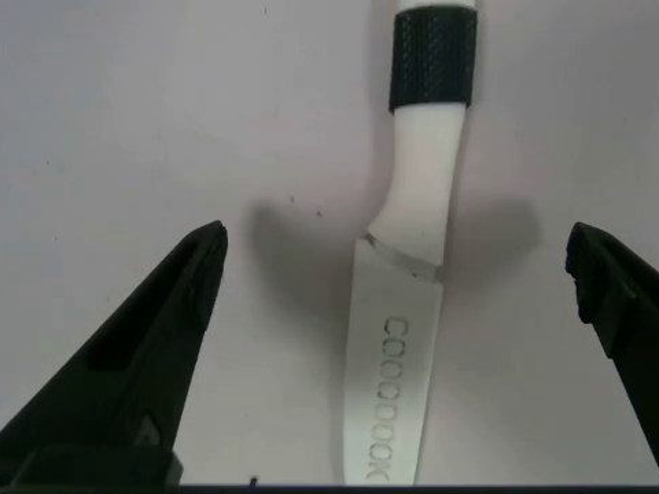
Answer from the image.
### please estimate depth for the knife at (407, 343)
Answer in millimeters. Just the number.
139

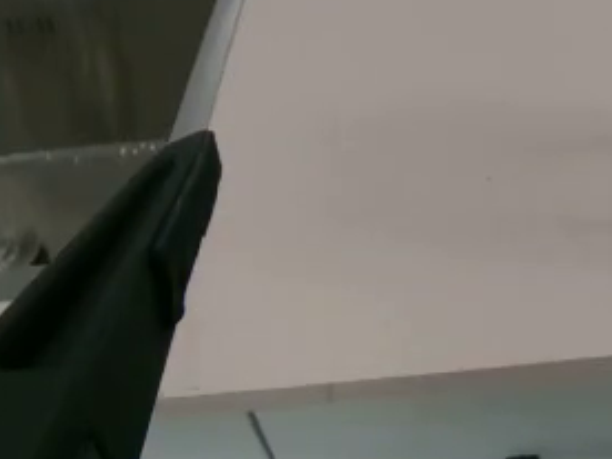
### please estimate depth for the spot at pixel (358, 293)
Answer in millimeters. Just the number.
375

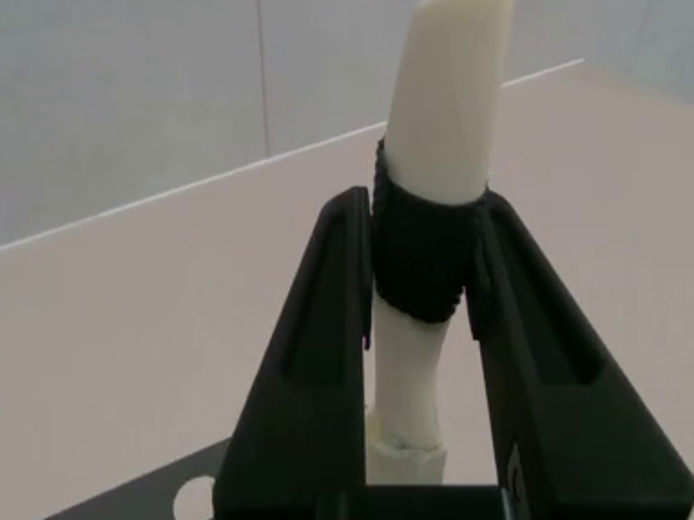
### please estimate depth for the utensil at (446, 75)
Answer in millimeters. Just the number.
94

